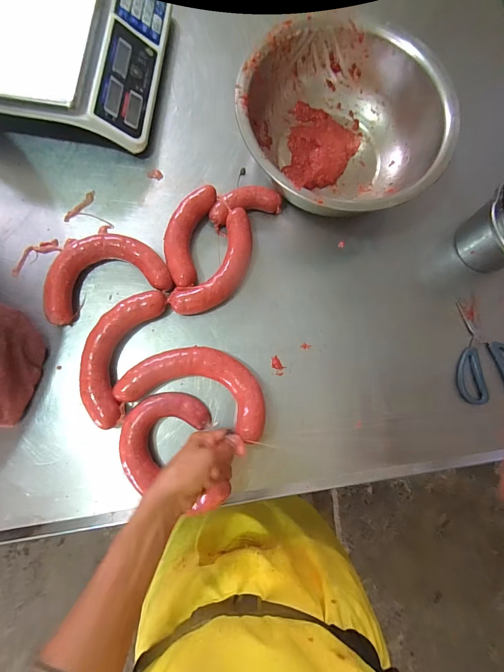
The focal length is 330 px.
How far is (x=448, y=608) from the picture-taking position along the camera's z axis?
1.230m

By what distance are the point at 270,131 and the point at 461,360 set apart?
1.754ft

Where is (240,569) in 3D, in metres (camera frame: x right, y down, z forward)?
(-0.015, 0.303, 0.429)

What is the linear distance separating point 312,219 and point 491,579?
1.530 metres

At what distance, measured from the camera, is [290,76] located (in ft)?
1.902

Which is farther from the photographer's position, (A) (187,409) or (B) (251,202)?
(B) (251,202)

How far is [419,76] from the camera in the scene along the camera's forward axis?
0.521 metres

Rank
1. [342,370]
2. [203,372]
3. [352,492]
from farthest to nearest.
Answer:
1. [352,492]
2. [342,370]
3. [203,372]

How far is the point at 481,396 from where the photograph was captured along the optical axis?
564mm

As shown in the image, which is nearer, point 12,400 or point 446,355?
point 12,400

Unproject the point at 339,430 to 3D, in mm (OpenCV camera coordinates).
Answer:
(142, 153, 537)

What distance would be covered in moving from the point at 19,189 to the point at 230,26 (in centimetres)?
51.0

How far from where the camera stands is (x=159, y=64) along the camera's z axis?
1.925 feet

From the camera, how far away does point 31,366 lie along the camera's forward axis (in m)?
0.516

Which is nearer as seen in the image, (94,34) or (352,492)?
(94,34)

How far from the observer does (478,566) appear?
1.249 metres

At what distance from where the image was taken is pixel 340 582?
1.485ft

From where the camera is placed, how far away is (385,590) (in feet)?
4.142

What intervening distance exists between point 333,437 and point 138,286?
16.06 inches

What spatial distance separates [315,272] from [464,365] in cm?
30.7

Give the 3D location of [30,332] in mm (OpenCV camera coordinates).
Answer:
(-346, -5, 515)

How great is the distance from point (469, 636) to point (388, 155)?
65.19 inches

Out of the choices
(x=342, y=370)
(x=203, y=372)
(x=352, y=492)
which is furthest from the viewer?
(x=352, y=492)
